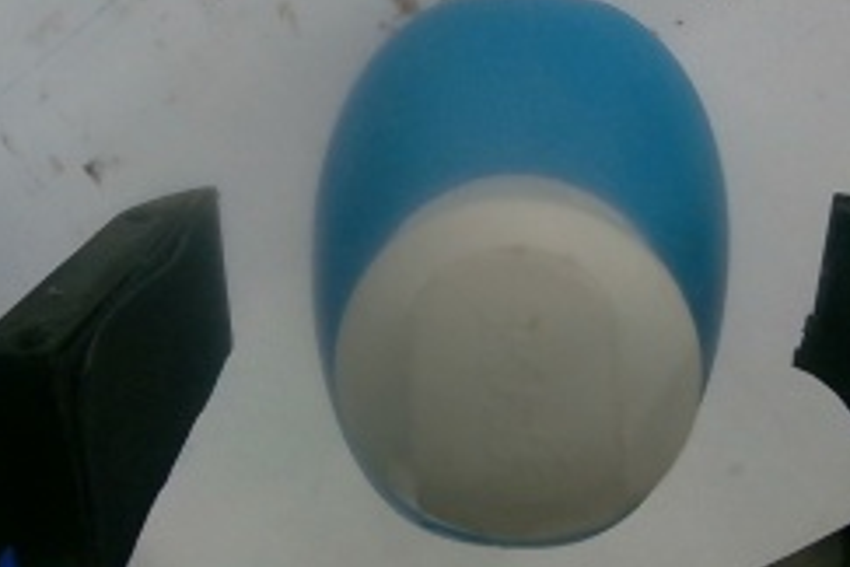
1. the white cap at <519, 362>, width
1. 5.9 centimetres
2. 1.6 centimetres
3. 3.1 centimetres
3.
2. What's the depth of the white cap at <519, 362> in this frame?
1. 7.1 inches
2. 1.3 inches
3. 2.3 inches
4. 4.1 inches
3.
